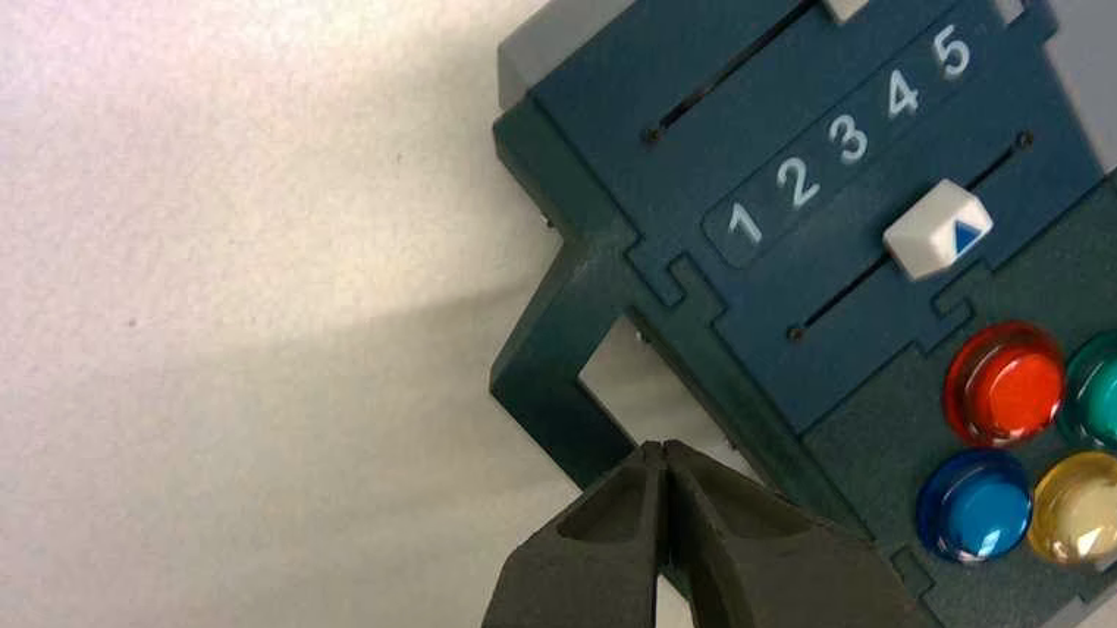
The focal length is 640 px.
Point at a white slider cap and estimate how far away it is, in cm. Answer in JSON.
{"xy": [935, 231], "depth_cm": 13.5}
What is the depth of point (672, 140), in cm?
13.2
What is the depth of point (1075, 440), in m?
0.166
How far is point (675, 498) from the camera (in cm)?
12.1
